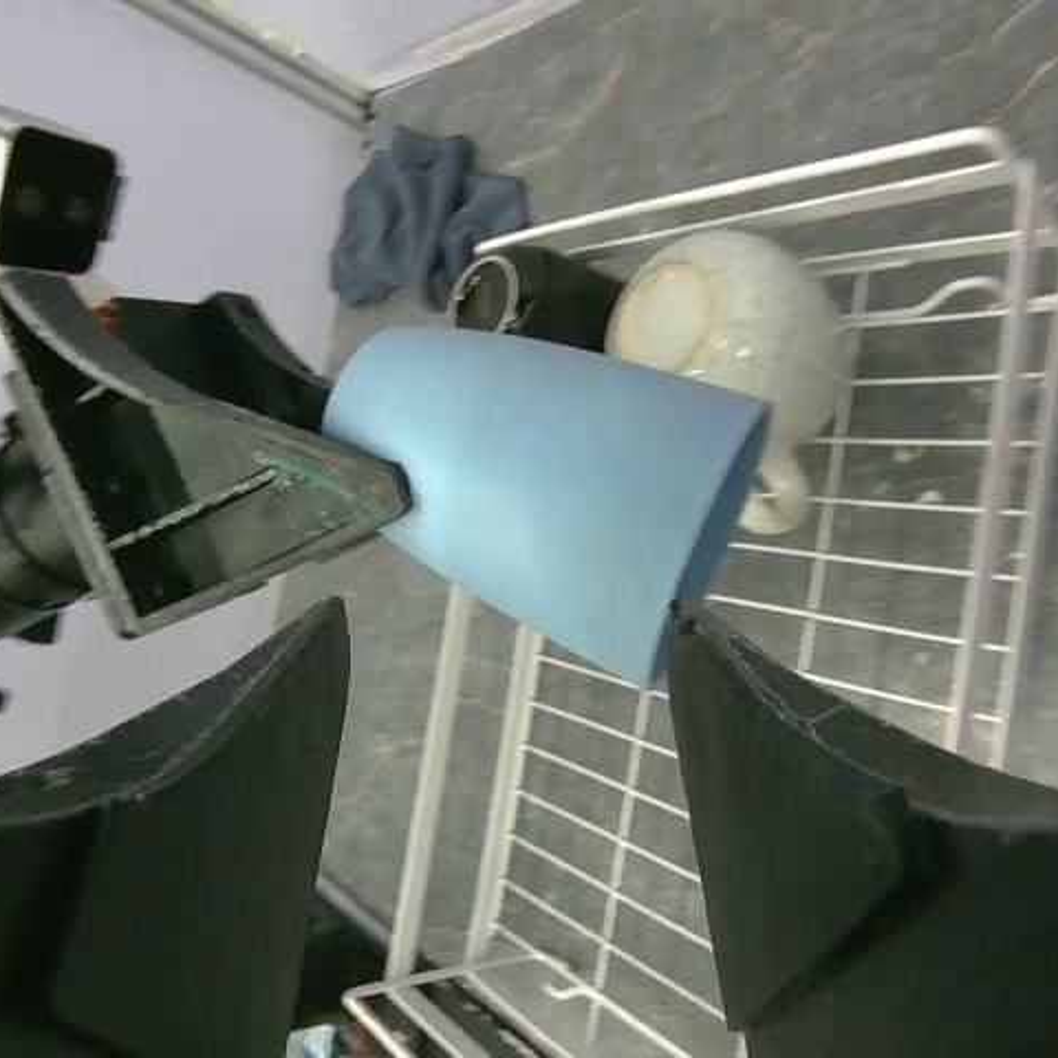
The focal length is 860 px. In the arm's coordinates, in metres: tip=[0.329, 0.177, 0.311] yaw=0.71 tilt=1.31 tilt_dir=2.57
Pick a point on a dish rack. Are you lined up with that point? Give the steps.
Dish rack: at (895, 596)
Spot straight below the gripper: (1047, 720)
Gap right in the image ≈ -0.053 m
Gap up in the image ≈ 0.060 m
Image right, in the arm's axes = (cos(yaw), sin(yaw)) = (cos(0.71), sin(0.71)) = (0.758, 0.652)
Image up, in the arm's axes = (-sin(yaw), cos(yaw)) = (-0.652, 0.758)
Move = gap right · image right + gap up · image up = -0.053 · (0.758, 0.652) + 0.060 · (-0.652, 0.758) = (-0.079, 0.011) m
Goal = tip + move = (0.329, 0.177) + (-0.079, 0.011) = (0.250, 0.188) m
Distance to move = √((-0.079)² + 0.011²) = 0.080 m
Lined up (within 0.02 m)? 0.080 ≥ 0.02, so no
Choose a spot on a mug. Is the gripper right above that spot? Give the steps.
Mug: at (724, 309)
Spot straight below the gripper: (1047, 720)
Gap right in the image ≈ -0.051 m
Gap up in the image ≈ 0.153 m
Image right, in the arm's axes = (cos(yaw), sin(yaw)) = (cos(0.71), sin(0.71)) = (0.758, 0.652)
Image up, in the arm's axes = (-sin(yaw), cos(yaw)) = (-0.652, 0.758)
Move = gap right · image right + gap up · image up = -0.051 · (0.758, 0.652) + 0.153 · (-0.652, 0.758) = (-0.138, 0.083) m
Goal = tip + move = (0.329, 0.177) + (-0.138, 0.083) = (0.191, 0.260) m
Distance to move = √((-0.138)² + 0.083²) = 0.161 m
Lined up (within 0.02 m)? 0.161 ≥ 0.02, so no
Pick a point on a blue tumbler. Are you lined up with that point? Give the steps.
Blue tumbler: at (583, 479)
Spot straight below the gripper: (1047, 720)
Gap right in the image ≈ -0.011 m
Gap up in the image ≈ 0.040 m
Image right, in the arm's axes = (cos(yaw), sin(yaw)) = (cos(0.71), sin(0.71)) = (0.758, 0.652)
Image up, in the arm's axes = (-sin(yaw), cos(yaw)) = (-0.652, 0.758)
Move = gap right · image right + gap up · image up = -0.011 · (0.758, 0.652) + 0.040 · (-0.652, 0.758) = (-0.034, 0.023) m
Goal = tip + move = (0.329, 0.177) + (-0.034, 0.023) = (0.295, 0.200) m
Distance to move = √((-0.034)² + 0.023²) = 0.041 m
Lined up (within 0.02 m)? 0.041 ≥ 0.02, so no
